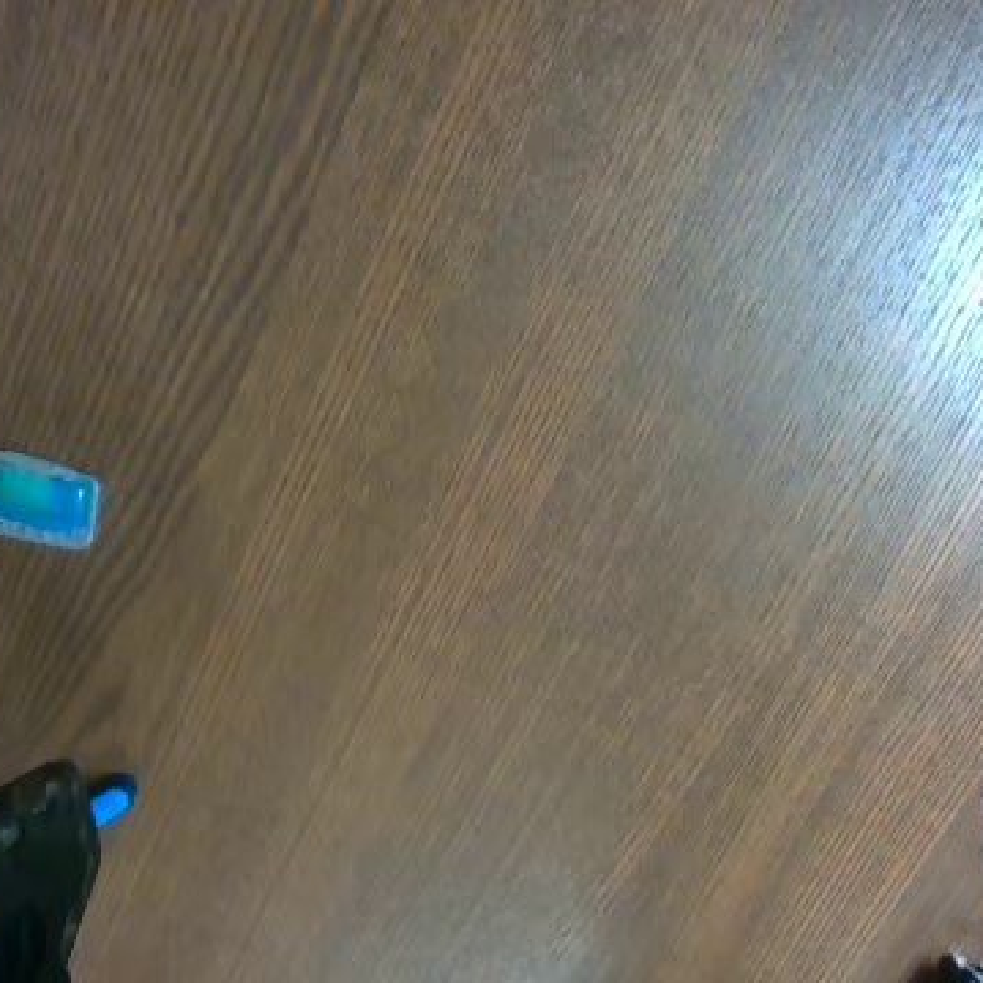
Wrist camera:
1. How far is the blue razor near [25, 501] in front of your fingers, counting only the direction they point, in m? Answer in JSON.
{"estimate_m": 0.172}
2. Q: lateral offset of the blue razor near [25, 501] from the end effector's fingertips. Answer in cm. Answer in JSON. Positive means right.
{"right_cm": -15.3}
